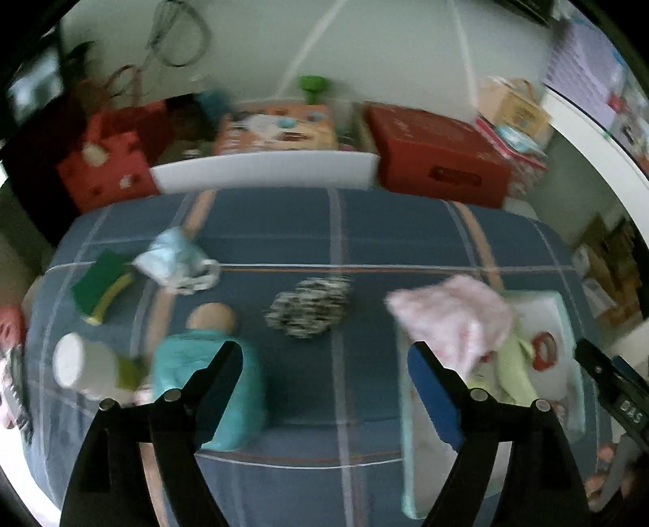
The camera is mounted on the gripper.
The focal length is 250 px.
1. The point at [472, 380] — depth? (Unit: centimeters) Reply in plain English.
In this image, the depth of the point at [472, 380] is roughly 20 centimetres.
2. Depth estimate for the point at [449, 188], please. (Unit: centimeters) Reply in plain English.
From where the picture was taken, the point at [449, 188] is about 46 centimetres away.
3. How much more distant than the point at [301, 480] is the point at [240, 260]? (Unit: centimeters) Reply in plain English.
With the point at [301, 480] set to zero depth, the point at [240, 260] sits at 12 centimetres.
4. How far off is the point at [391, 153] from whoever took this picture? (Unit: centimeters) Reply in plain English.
The distance between the lens and the point at [391, 153] is 41 centimetres.
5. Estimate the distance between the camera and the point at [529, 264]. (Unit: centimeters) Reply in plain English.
Measured from the camera, the point at [529, 264] is 32 centimetres away.
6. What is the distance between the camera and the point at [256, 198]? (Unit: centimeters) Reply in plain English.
The camera sees the point at [256, 198] at a depth of 35 centimetres.
